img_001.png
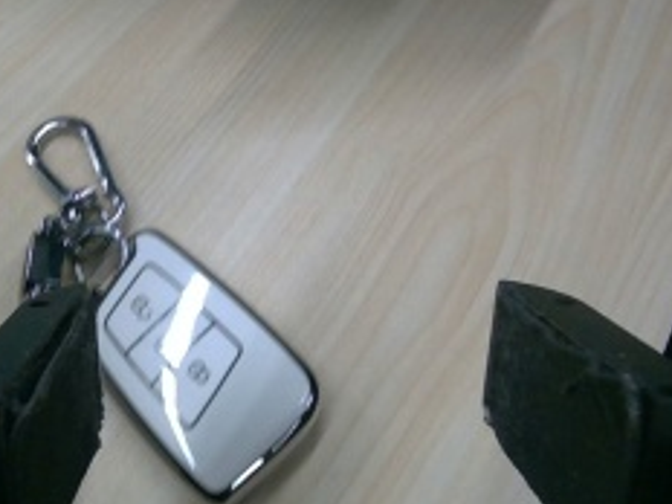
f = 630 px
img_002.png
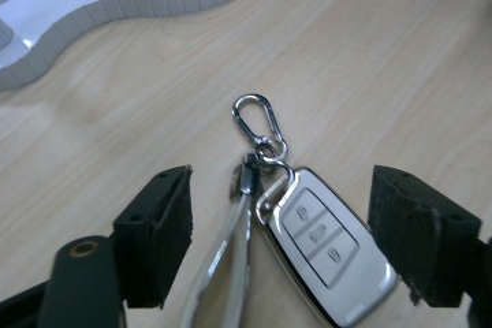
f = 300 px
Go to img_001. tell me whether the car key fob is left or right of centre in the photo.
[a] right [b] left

[b] left

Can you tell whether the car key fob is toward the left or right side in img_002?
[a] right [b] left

[a] right

